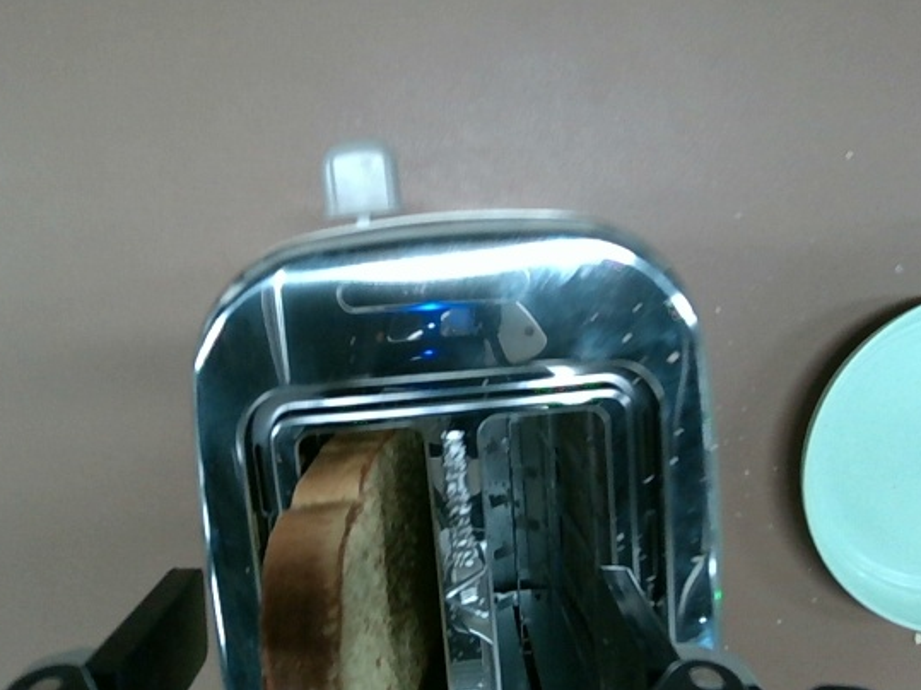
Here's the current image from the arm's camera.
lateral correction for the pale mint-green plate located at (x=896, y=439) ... Right.
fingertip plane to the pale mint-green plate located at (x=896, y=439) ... 8.3in.
